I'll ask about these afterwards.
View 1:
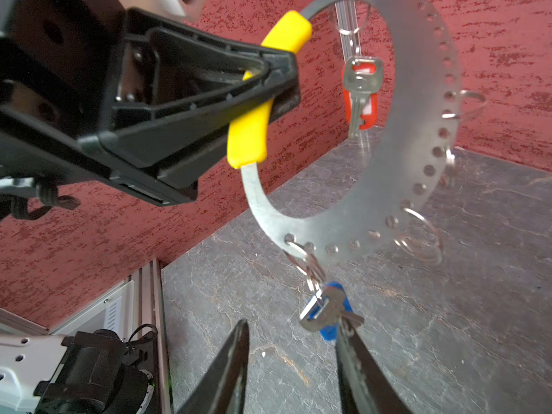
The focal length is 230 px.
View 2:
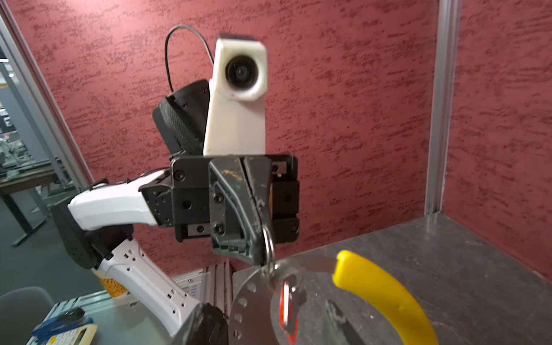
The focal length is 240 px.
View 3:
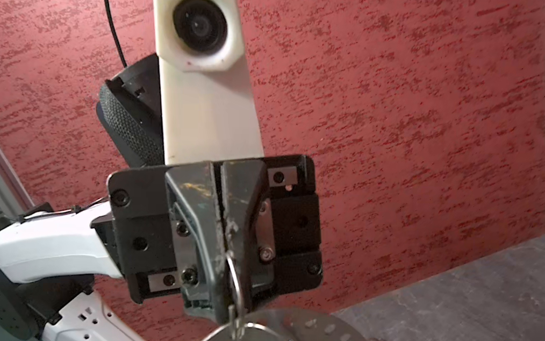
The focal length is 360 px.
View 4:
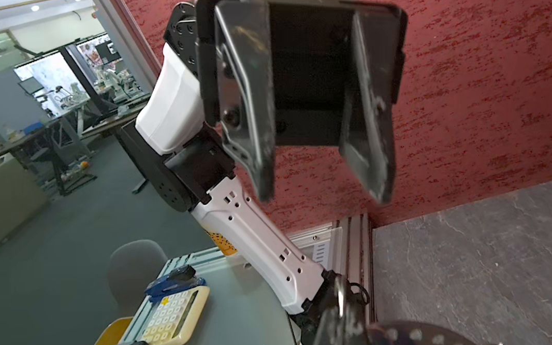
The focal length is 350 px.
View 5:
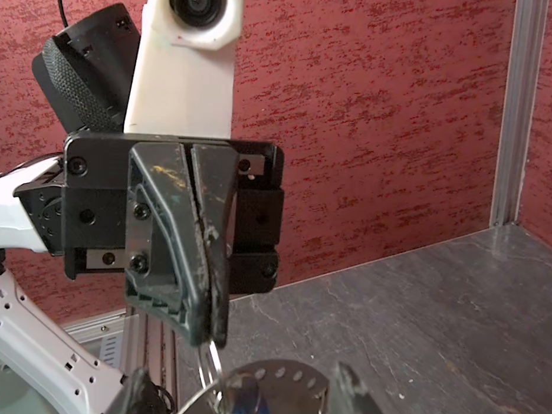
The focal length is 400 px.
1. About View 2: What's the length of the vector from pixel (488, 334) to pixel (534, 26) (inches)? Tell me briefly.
The estimated distance from pixel (534, 26) to pixel (488, 334) is 22.6 inches.
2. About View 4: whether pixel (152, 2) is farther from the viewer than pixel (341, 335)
yes
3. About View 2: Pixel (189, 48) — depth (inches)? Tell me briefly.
Relative to the camera, pixel (189, 48) sits at a depth of 22.7 inches.
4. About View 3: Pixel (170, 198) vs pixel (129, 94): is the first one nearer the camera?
yes
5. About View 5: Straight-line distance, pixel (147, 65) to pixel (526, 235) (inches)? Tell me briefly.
The estimated distance from pixel (526, 235) to pixel (147, 65) is 34.4 inches.
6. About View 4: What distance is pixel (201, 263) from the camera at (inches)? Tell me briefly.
Pixel (201, 263) lies at roughly 38.5 inches from the camera.
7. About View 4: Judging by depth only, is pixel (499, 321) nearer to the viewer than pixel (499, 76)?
yes
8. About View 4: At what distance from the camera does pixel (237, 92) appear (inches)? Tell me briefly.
Pixel (237, 92) appears at a camera distance of 6.2 inches.
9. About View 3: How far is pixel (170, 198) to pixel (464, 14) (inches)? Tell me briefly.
The vector from pixel (170, 198) to pixel (464, 14) has a length of 26.4 inches.
